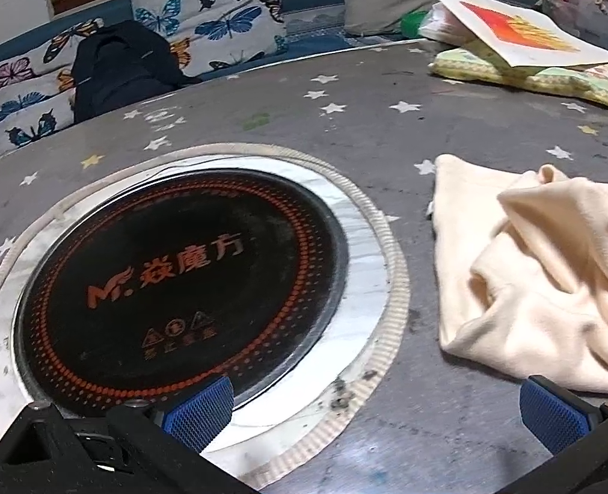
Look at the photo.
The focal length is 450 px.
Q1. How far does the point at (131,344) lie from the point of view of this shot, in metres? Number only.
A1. 0.242

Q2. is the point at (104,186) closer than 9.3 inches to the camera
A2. No.

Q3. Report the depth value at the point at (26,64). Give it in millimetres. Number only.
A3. 1386

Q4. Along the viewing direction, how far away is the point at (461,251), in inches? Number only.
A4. 9.6

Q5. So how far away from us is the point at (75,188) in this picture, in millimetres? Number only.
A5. 385

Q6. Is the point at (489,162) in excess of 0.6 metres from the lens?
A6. No.

